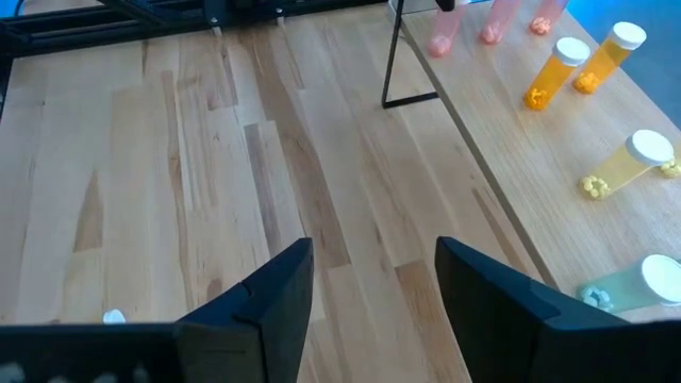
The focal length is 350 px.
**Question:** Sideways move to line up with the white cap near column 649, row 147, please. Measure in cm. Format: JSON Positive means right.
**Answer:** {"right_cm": 19.4}

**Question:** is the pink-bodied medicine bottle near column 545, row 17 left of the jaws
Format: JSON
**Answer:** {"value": false}

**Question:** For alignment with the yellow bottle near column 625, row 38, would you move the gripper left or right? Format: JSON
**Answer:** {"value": "right"}

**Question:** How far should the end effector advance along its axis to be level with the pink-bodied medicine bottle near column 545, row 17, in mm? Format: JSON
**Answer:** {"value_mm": 323}

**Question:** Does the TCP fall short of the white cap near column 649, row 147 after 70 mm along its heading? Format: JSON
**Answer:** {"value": true}

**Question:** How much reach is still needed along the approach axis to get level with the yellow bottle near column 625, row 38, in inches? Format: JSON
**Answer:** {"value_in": 8.6}

